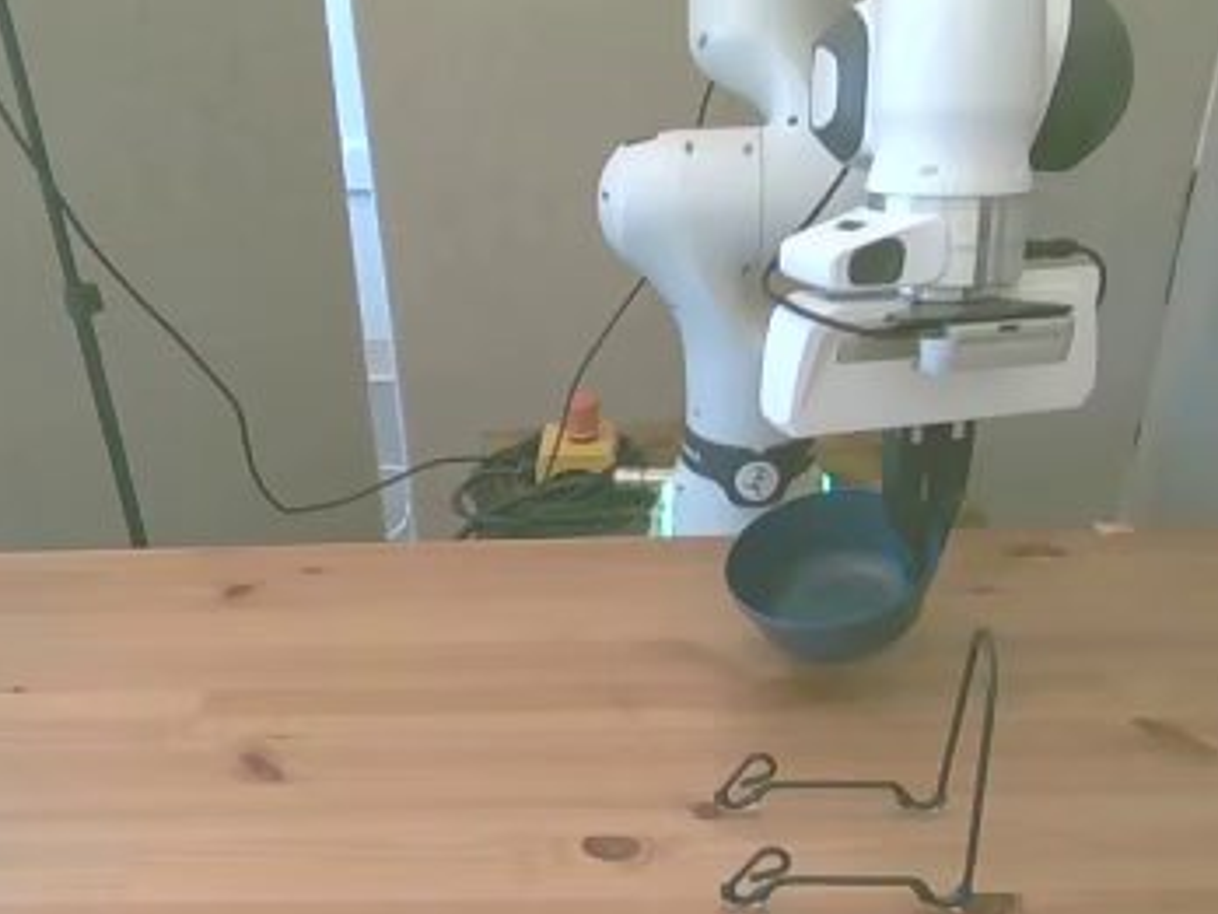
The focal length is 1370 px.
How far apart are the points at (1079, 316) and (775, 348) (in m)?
0.175
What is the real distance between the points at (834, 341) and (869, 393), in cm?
3.8
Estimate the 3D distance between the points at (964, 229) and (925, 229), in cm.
1.9
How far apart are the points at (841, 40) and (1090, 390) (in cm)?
24.1
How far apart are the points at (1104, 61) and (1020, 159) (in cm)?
11.6
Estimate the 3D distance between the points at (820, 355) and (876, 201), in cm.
8.6
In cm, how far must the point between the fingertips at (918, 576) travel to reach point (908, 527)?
3.8
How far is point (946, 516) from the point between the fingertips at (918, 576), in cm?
4.2
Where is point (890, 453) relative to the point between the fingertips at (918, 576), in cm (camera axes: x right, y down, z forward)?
-2.4, -7.0, -3.0
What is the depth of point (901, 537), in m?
0.815
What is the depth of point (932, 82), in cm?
68.1
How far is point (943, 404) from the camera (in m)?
0.764
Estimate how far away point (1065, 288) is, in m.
0.758
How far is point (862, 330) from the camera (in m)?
0.734
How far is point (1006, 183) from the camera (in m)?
0.698
